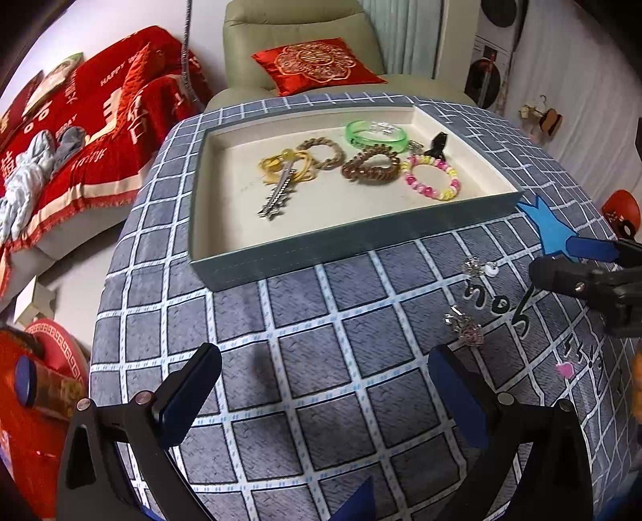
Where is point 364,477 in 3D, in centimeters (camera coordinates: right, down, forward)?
(2.1, 10.5, 9.5)

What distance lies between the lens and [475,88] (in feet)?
3.578

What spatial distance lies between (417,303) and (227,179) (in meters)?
0.204

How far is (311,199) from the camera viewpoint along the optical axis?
0.652ft

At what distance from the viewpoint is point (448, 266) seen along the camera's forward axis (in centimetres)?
16.6

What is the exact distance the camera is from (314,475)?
96 millimetres

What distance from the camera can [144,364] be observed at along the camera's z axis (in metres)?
0.127

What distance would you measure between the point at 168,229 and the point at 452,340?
0.798 ft

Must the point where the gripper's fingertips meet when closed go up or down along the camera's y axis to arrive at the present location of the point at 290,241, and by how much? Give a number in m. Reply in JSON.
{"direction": "up", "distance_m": 0.053}

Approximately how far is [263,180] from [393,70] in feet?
4.297

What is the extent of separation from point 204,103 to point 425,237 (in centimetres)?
132.1

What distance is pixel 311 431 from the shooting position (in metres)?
0.110

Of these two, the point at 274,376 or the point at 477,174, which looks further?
the point at 477,174

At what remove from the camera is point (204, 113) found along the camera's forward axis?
0.353 meters

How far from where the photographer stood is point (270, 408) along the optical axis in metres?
0.117

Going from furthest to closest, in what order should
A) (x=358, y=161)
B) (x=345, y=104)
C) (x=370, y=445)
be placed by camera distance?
1. (x=345, y=104)
2. (x=358, y=161)
3. (x=370, y=445)

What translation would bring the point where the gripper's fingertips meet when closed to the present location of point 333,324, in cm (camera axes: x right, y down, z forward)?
(0.6, -0.5, 1.3)

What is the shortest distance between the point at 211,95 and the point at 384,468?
1684 mm

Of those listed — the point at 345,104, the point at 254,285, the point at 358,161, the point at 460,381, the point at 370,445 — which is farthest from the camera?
the point at 345,104

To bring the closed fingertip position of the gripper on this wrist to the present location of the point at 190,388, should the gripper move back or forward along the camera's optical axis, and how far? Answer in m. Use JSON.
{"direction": "back", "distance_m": 0.054}

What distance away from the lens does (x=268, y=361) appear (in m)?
0.132

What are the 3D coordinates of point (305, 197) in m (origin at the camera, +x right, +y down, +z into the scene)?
(-0.015, -0.064, 0.200)

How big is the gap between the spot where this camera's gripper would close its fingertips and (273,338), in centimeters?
3.0

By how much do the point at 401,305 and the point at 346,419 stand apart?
0.250 ft

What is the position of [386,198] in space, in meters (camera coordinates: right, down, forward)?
(0.053, -0.065, 0.200)

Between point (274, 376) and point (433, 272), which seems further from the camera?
point (433, 272)

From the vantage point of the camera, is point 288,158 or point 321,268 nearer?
point 321,268
